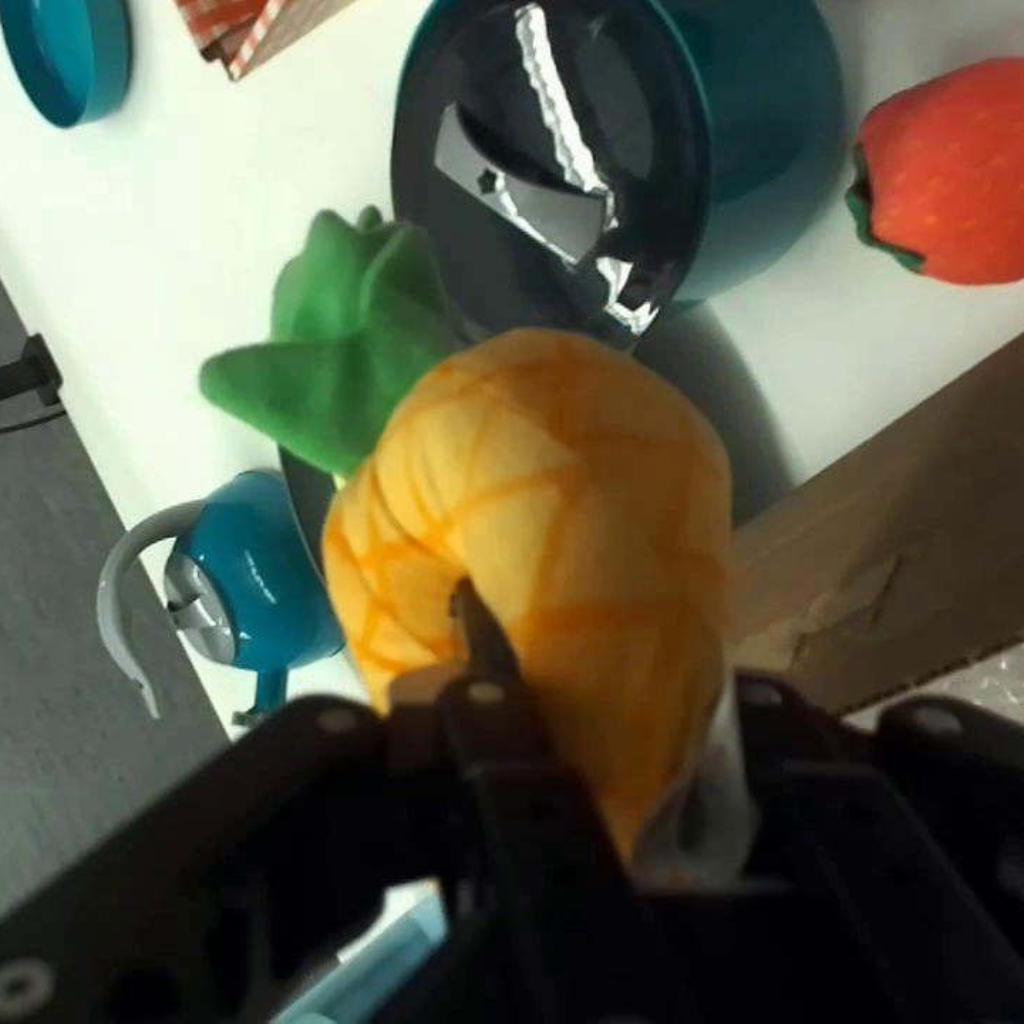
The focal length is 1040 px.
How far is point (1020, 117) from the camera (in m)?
0.239
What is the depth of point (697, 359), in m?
0.368
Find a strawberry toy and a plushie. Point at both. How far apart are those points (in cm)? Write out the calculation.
Strawberry toy: at (994, 172), depth ≈ 24.2 cm
Plushie: at (544, 498), depth ≈ 14.4 cm
Offset across the image ≈ 14.4 cm
Depth offset = 24.2 − 14.4 = 9.8 cm
Distance = √(offset across the image² + depth offset²) = √(14.4² + 9.8²) = 17.4 cm
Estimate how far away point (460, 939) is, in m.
0.091
